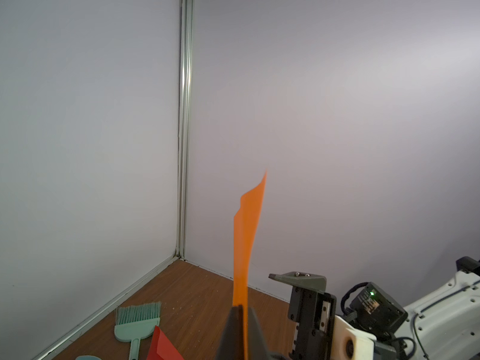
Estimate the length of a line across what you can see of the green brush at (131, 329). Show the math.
True size: about 10.6 cm
Endpoints: (114, 328), (153, 331)
Apparent size = sqrt((153 - 114)^2 + (331 - 328)^2) = 39 px
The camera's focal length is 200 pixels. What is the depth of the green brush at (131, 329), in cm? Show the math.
Distance = focal length * true size / apparent size = 200 * 10.6 / 39 = 54.4 cm
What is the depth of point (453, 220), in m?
0.548
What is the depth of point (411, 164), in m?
0.557
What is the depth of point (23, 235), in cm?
41.5
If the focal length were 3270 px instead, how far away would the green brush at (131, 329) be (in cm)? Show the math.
Distance = focal length * true size / apparent size = 3270 * 10.6 / 39 = 888.8 cm
